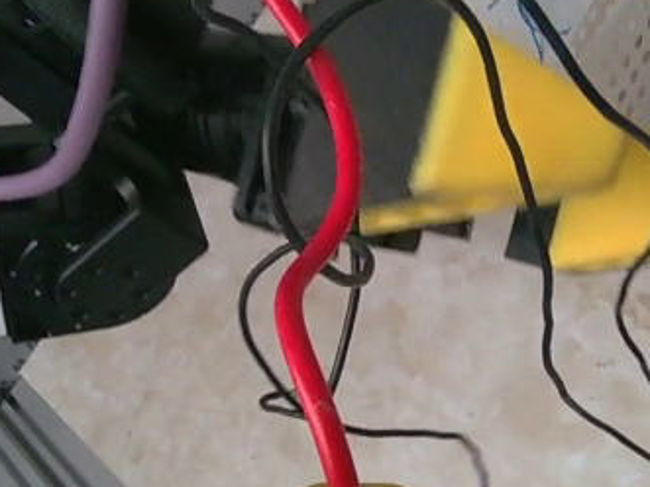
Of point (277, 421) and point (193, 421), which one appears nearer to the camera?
point (277, 421)

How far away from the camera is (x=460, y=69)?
141 mm

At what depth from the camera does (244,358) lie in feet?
1.91

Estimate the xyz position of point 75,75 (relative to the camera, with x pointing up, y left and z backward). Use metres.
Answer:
(0.052, 0.076, -0.239)

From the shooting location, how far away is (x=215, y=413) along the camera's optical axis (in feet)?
1.88

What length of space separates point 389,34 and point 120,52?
0.365 feet

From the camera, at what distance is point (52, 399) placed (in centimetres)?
68.9

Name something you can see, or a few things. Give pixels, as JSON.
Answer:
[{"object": "thin red cable", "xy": [291, 311]}, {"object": "black cable", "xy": [548, 344]}]

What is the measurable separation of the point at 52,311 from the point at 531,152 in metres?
0.20

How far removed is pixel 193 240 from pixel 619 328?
26.0 cm

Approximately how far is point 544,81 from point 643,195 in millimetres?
99

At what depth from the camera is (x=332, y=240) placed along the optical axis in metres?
0.09

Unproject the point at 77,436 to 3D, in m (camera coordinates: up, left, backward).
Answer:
(-0.161, 0.206, -0.651)

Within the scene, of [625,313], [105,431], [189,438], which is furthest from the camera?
[105,431]

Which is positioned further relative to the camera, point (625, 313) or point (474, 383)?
point (474, 383)

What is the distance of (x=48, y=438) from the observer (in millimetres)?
675

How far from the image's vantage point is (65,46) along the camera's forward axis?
228 mm

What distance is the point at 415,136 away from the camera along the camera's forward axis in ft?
0.47
